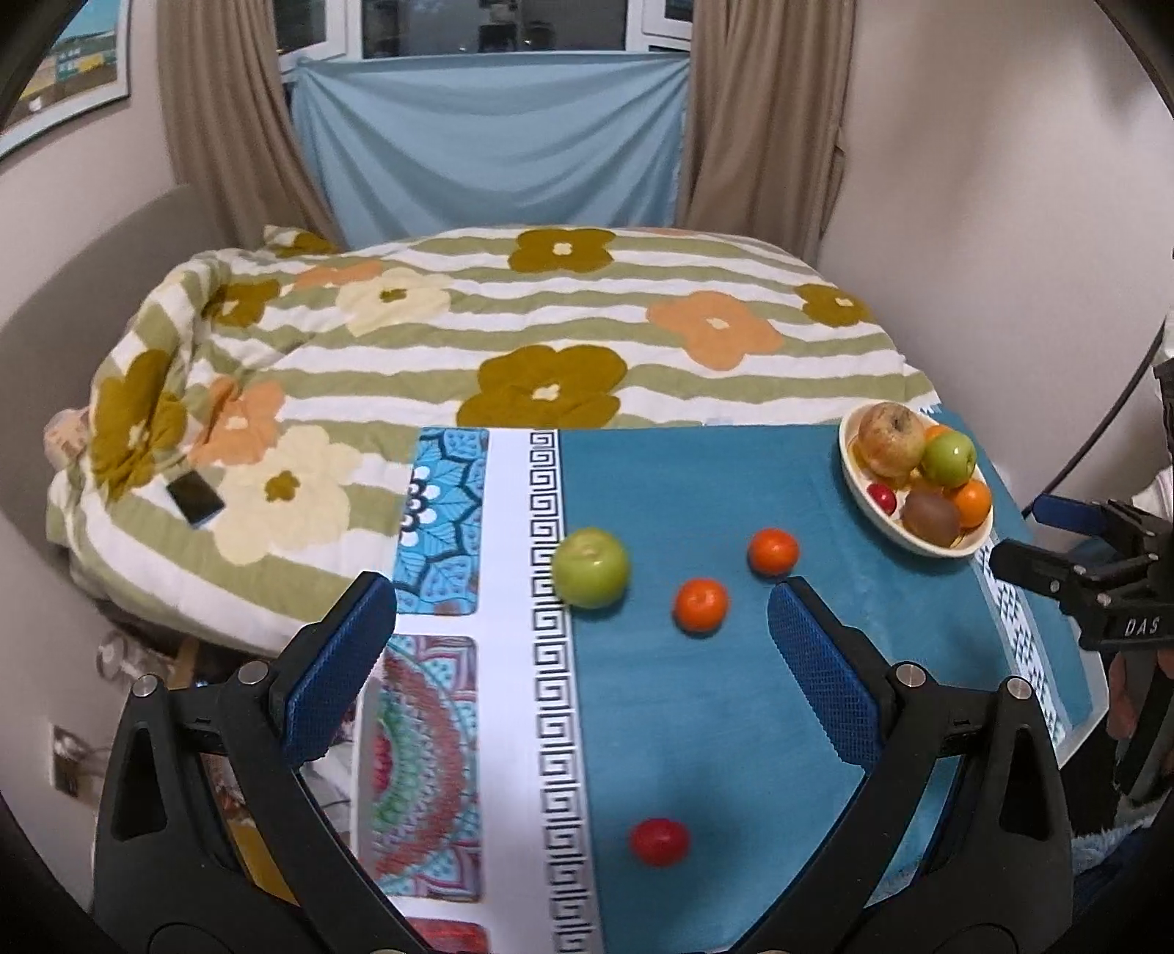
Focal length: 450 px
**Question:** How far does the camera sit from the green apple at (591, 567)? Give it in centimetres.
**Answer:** 27.0 cm

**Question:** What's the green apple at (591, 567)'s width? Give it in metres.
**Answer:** 0.050 m

